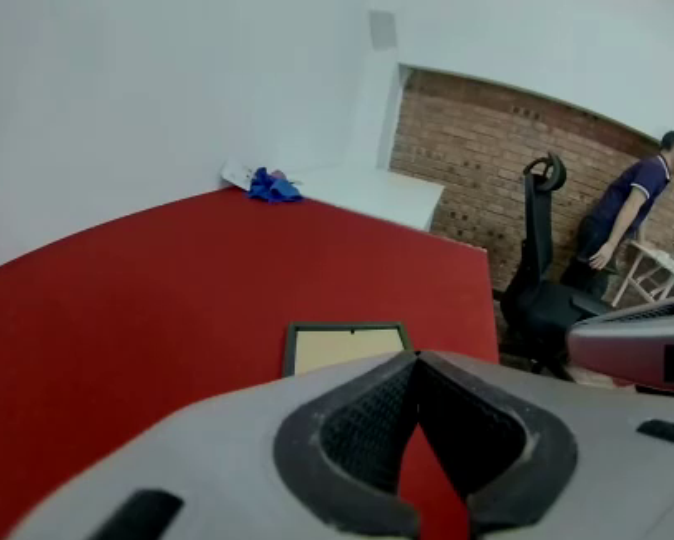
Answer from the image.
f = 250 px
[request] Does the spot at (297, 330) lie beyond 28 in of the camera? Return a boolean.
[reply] False
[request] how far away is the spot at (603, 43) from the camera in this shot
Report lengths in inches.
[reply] 19.6
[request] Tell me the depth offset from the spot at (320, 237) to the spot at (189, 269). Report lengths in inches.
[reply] -5.8
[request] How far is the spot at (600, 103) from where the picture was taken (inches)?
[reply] 26.6
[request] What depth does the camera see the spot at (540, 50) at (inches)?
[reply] 28.6
